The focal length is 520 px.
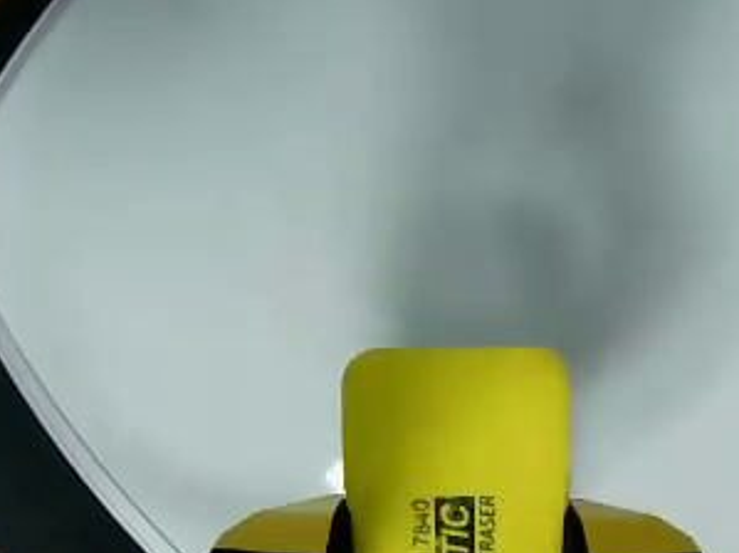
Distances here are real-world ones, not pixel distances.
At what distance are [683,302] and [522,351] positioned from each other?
9.5 centimetres

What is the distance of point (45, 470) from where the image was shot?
214 mm

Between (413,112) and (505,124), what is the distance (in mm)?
31

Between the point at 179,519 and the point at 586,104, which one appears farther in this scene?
the point at 179,519

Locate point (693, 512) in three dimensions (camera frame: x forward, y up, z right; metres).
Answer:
(0.155, -0.091, 0.119)

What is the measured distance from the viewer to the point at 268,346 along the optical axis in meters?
0.18

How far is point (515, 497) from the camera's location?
0.295ft

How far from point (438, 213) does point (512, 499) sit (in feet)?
0.33

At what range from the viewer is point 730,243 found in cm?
14.9

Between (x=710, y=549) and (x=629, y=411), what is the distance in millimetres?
77

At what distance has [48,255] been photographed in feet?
0.67

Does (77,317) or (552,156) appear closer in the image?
(552,156)

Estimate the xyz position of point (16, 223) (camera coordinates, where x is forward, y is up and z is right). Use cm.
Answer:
(20.8, 2.5, -17.2)

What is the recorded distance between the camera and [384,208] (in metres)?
0.17

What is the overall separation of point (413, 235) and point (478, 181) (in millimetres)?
28

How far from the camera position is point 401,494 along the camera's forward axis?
93mm

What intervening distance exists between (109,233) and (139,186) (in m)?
0.02

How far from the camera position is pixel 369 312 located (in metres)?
0.17

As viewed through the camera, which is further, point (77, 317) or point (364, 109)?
point (77, 317)

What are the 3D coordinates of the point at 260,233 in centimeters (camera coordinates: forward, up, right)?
(18.2, 1.5, -3.9)

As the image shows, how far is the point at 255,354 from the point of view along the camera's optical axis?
18.4 cm

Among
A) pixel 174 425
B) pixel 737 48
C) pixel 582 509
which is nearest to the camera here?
pixel 582 509

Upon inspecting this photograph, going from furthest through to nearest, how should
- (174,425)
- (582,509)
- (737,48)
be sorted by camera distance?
(174,425), (737,48), (582,509)
